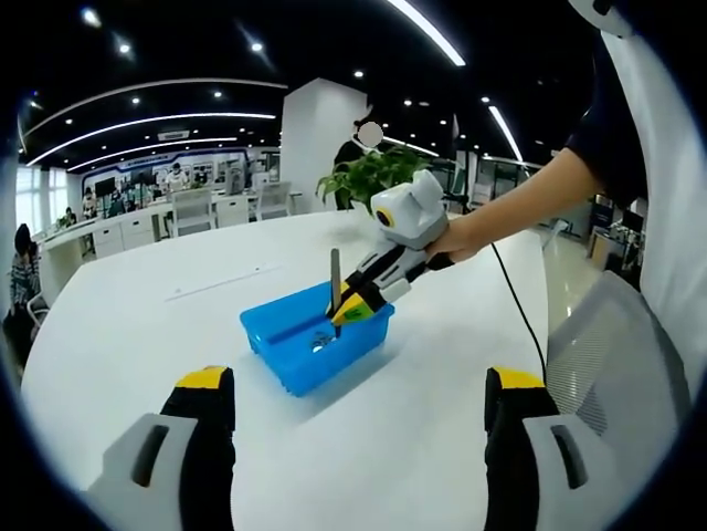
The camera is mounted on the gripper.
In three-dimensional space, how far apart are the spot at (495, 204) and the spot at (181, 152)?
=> 246.4 inches
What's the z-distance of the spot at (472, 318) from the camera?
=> 14.3 inches
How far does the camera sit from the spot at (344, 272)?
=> 20.6 inches
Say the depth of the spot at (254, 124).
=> 173.5 inches
